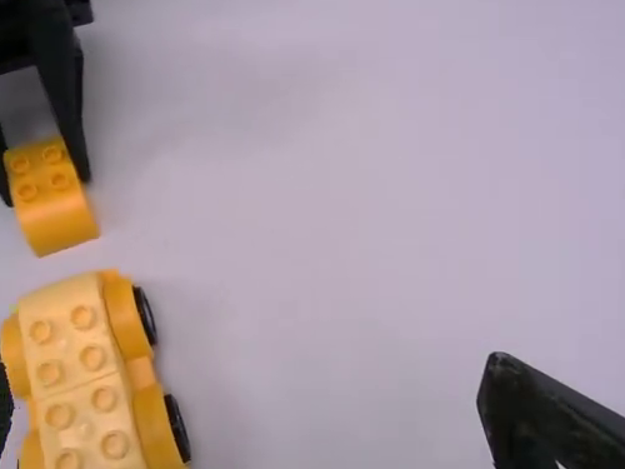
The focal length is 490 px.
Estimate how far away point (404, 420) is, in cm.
21.0
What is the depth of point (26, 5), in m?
0.212
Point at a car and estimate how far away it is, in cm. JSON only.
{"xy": [89, 393], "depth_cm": 17.5}
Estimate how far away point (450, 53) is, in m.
0.304
